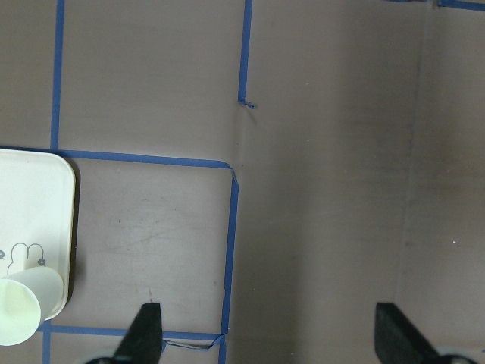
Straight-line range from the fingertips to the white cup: 34.5 centimeters.
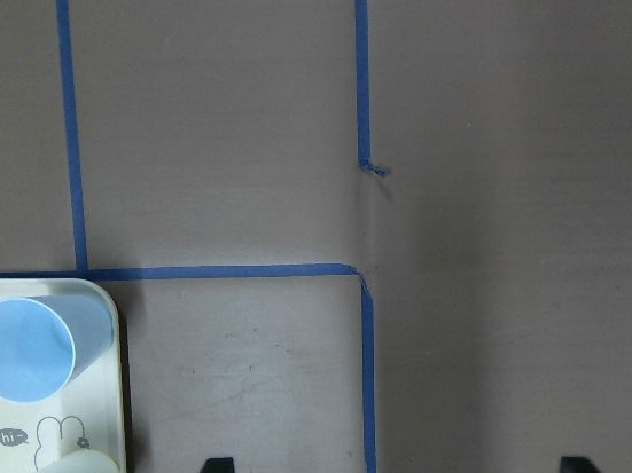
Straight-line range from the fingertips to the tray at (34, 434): 43.7 centimeters.
